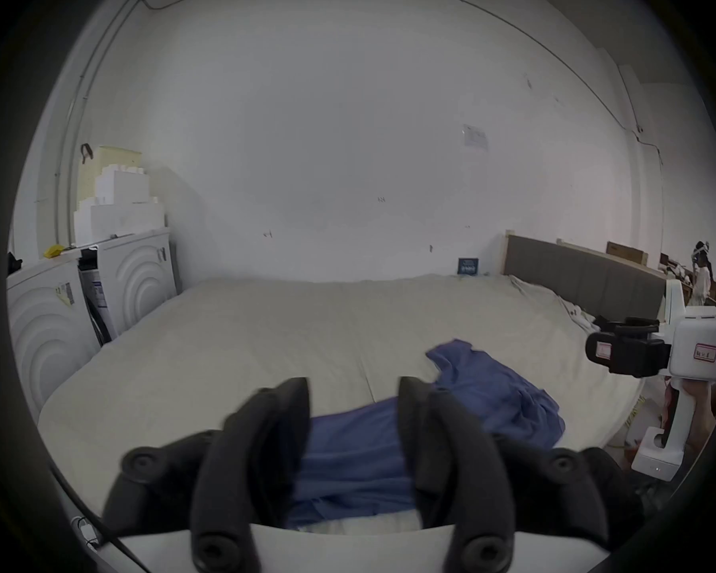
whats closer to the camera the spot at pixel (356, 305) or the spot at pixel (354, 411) spot at pixel (354, 411)
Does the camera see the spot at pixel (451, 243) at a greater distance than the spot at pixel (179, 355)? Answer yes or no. yes
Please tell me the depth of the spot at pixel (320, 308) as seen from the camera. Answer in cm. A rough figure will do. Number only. 86
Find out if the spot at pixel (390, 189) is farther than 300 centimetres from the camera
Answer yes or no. no
